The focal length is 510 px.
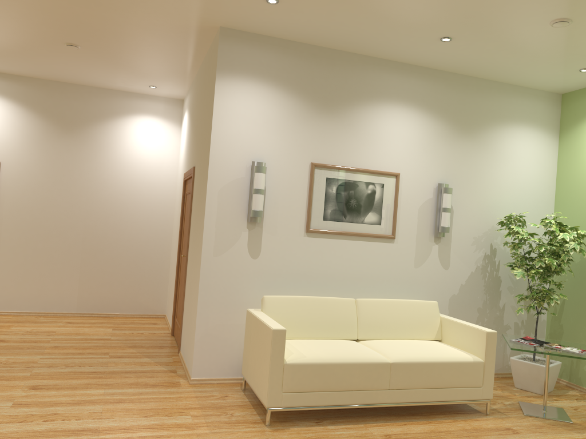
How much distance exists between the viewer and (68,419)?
3.68 metres

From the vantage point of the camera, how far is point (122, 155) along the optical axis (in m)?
7.53

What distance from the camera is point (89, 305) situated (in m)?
7.40

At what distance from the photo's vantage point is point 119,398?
4181 mm

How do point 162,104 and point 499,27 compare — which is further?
point 162,104

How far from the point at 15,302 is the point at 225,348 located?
3.98 m

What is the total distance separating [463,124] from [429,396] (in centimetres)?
296

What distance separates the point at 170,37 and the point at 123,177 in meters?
2.96

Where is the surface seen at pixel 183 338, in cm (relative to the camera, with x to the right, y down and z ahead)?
(-119, 130, 551)

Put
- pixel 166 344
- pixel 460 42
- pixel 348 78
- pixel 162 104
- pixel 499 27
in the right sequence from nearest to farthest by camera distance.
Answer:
pixel 499 27, pixel 460 42, pixel 348 78, pixel 166 344, pixel 162 104

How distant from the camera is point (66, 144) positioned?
729cm

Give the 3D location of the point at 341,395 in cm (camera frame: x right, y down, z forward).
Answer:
(39, 140, 403)

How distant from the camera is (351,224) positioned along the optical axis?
17.0 ft

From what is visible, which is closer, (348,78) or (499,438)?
(499,438)

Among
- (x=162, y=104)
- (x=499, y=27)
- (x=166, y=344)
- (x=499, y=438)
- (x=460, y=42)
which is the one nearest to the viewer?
(x=499, y=438)

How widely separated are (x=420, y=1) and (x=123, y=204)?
5.23m

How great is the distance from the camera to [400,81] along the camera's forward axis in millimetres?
5357

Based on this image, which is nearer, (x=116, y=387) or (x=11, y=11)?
(x=116, y=387)

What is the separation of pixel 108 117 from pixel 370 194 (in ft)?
14.2

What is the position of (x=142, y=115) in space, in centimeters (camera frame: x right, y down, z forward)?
(-225, -156, 762)

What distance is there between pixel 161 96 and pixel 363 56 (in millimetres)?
3670

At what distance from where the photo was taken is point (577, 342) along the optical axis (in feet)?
18.2

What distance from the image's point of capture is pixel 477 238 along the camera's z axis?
18.6ft
